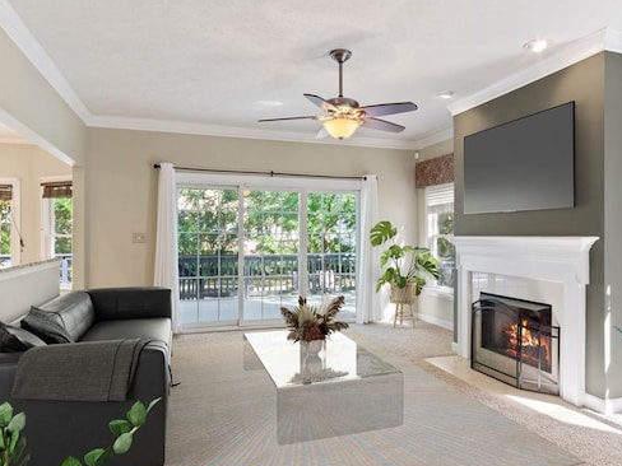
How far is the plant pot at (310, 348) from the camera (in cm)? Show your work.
Opposite edges: (299, 347), (325, 347)
Real size ≈ 19.7 cm
Apparent size = 325 - 299 = 26 px
Focal length ≈ 460 px
Depth = focal length * real size / apparent size = 460 * 19.7 / 26 = 348.5 cm
